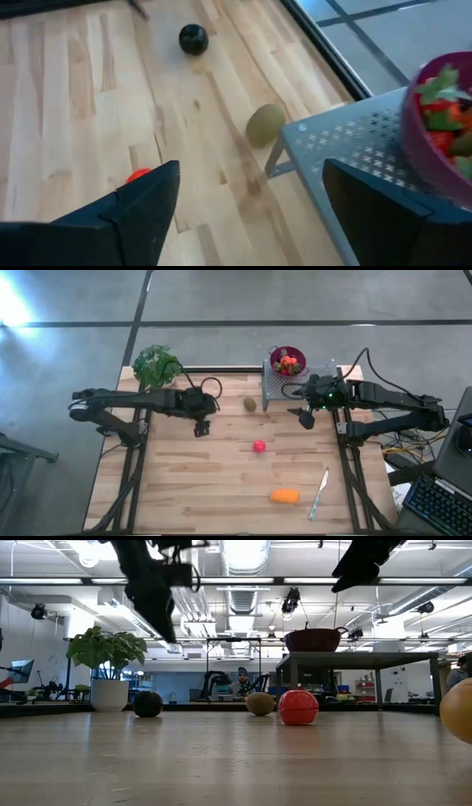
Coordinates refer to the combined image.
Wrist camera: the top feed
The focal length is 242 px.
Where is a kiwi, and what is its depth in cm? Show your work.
Position in the image: (266, 124)
Edges: (248, 142), (281, 109)
Size in pixels = sqrt((281 - 248)**2 + (142 - 109)**2) = 47 px
True size ~ 7.3 cm
Depth = focal length * true size / size in pixels = 242 * 7.3 / 47 = 37.6 cm
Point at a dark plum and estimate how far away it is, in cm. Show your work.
Position in the image: (193, 38)
Edges: (178, 39), (208, 39)
Size in pixels = 208 - 178 = 30 px
True size ~ 5.7 cm
Depth = focal length * true size / size in pixels = 242 * 5.7 / 30 = 46.0 cm
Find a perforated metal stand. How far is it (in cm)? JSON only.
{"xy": [354, 160], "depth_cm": 23.7}
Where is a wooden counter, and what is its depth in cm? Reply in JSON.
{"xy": [73, 111], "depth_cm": 41.8}
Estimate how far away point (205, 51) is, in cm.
49.5
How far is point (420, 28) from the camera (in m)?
1.869
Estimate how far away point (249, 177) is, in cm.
36.7
